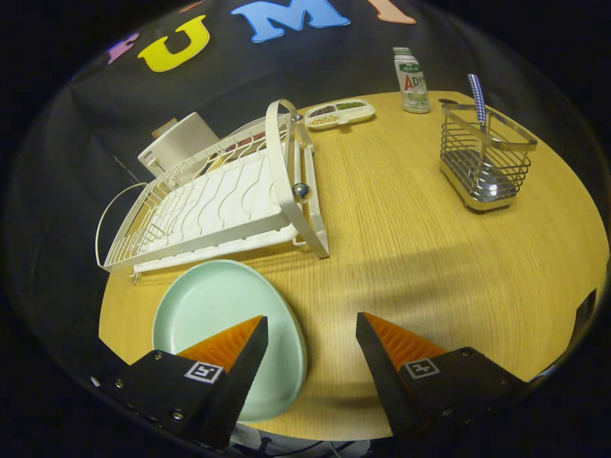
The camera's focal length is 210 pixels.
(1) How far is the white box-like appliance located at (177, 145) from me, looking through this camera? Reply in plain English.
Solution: Roughly 378 mm from the viewpoint.
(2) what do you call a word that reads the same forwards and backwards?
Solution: a palindrome
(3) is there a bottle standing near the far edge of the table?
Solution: Yes, a white and green bottle is standing there.
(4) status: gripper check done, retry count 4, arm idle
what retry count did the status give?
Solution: 4 retries
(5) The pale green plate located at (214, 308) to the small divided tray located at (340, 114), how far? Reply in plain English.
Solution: Best guess: 478 mm.
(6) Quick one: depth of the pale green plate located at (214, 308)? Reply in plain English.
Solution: About 209 mm from the camera.
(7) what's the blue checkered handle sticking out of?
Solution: the metal wire basket
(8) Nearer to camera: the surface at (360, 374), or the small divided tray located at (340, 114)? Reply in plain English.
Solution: The surface at (360, 374) is nearer.
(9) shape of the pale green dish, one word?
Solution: round
